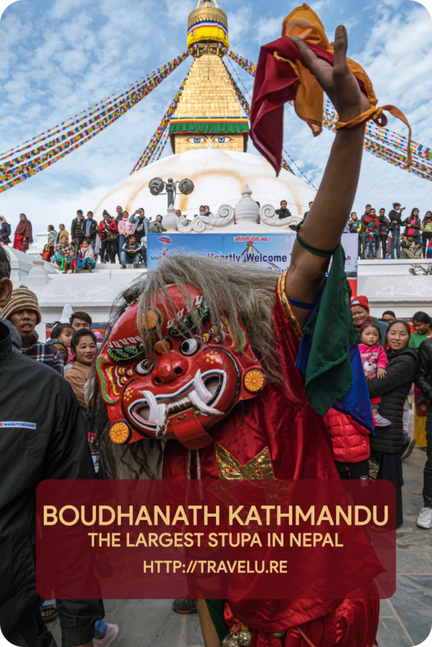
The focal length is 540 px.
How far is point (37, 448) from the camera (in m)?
1.855
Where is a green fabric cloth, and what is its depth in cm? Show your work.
Position in the image: (331, 341)
Endpoints: (323, 414), (340, 244)
Span in the image = sqrt((340 - 323)^2 + (414 - 244)^2) = 171 px
Actual span ≈ 52.9 cm
Depth = focal length * actual span / span in the image = 540 * 52.9 / 171 = 167.1 cm
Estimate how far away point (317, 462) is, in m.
1.854
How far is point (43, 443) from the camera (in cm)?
186.6
